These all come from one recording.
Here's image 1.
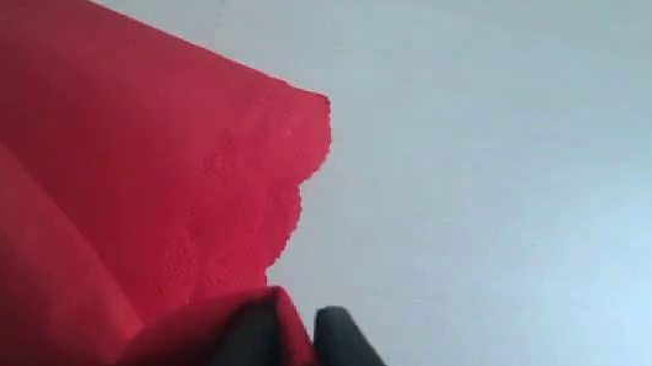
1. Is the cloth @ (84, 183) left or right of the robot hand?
left
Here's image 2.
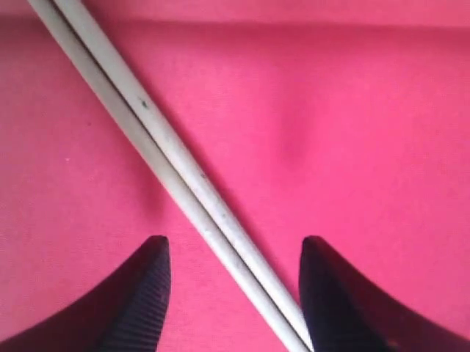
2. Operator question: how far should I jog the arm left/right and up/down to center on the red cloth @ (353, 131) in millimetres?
right 42 mm, then up 38 mm
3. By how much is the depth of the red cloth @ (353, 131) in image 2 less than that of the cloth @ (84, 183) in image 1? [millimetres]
58 mm
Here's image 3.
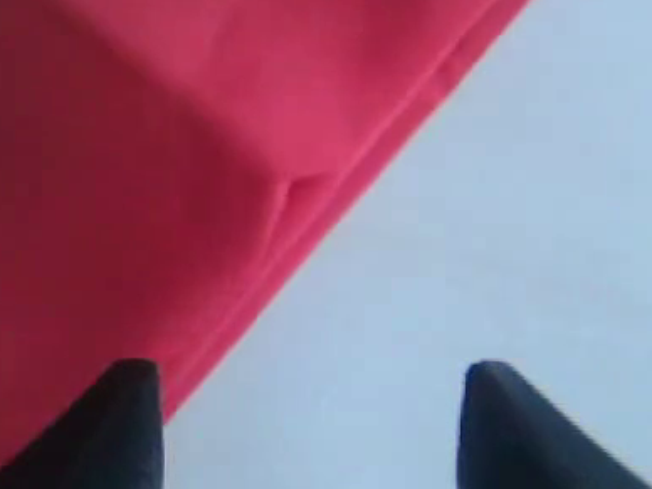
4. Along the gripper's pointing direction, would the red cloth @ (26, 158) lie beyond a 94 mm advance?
no
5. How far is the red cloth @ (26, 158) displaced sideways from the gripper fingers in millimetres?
left 51 mm
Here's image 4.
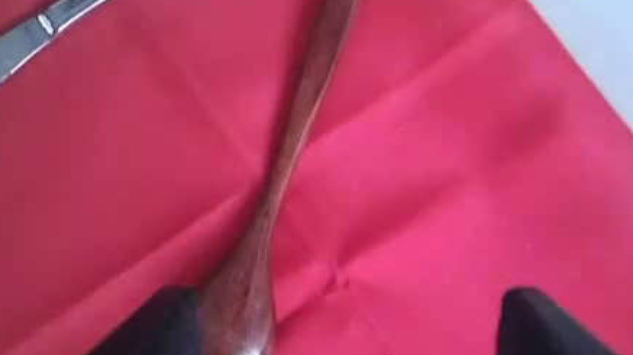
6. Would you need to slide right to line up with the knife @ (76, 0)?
no
